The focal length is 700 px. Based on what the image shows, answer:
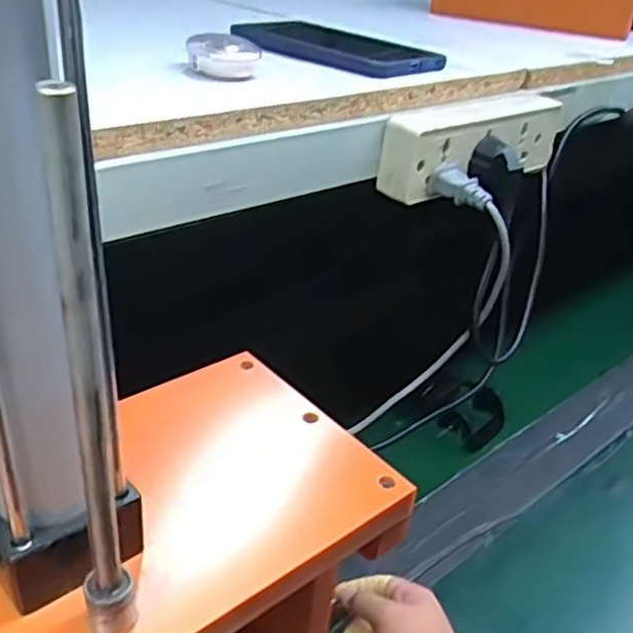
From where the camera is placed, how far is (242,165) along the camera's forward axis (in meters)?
0.39

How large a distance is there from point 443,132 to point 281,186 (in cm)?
11.7

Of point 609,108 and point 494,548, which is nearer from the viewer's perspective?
point 609,108

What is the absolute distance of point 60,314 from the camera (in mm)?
186

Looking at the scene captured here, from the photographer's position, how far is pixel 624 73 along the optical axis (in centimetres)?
63.7

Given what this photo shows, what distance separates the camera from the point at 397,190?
46.2cm

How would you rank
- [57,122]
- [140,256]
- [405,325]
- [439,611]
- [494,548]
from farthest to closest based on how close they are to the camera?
[140,256] → [494,548] → [405,325] → [439,611] → [57,122]

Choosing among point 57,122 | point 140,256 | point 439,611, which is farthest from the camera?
point 140,256

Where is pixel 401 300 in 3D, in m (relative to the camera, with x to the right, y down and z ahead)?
(0.077, -0.014, 0.633)

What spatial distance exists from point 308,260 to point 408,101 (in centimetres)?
26.2

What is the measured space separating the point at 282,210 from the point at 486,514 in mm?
390

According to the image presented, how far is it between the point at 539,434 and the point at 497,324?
325mm

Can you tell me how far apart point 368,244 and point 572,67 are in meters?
0.23

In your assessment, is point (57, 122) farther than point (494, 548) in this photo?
No

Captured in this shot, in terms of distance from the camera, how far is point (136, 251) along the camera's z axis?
79.1 centimetres

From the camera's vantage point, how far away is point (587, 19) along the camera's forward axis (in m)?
0.73

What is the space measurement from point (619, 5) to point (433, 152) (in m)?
0.41

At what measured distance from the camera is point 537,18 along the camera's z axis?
2.504 ft

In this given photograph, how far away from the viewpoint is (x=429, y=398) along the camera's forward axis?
85.2cm

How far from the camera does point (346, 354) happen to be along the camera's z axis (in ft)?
2.33

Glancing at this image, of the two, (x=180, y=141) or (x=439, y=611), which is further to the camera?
(x=439, y=611)

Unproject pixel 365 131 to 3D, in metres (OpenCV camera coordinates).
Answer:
(0.032, -0.119, 0.452)

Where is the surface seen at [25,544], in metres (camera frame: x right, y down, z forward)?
(-0.090, 0.071, 0.216)
